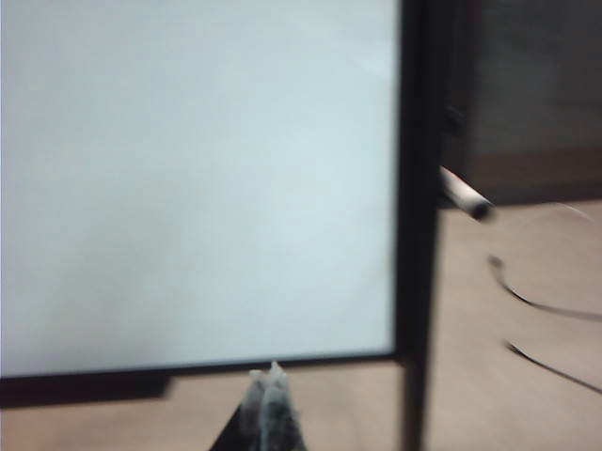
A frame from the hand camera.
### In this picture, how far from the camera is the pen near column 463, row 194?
12.0 in

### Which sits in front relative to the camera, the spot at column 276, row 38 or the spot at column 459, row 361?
The spot at column 276, row 38

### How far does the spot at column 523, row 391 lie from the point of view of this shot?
45.2 in

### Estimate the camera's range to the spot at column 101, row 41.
11.1 in

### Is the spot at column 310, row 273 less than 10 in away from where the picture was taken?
No

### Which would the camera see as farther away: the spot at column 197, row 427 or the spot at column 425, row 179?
The spot at column 197, row 427

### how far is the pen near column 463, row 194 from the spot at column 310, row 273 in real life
5.6 in

